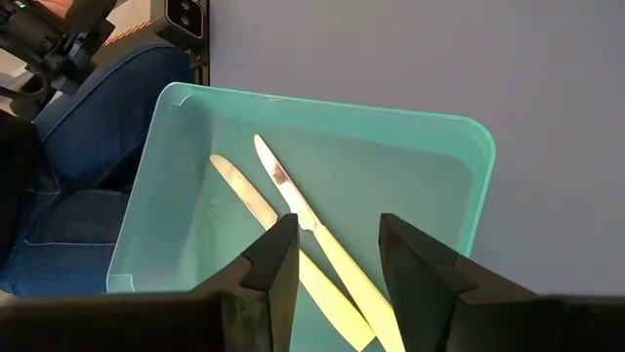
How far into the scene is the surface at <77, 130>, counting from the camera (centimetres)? The camera is 56.0 centimetres from the surface at <77, 130>.
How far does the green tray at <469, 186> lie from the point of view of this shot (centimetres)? Around 20.6 centimetres.
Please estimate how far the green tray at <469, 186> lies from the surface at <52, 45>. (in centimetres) Roughly 36.8 centimetres in a straight line.
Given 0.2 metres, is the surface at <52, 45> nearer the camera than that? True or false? false
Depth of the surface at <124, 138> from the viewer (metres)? Looks like 0.558 metres.
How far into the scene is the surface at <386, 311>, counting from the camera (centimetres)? It's about 21.3 centimetres away.
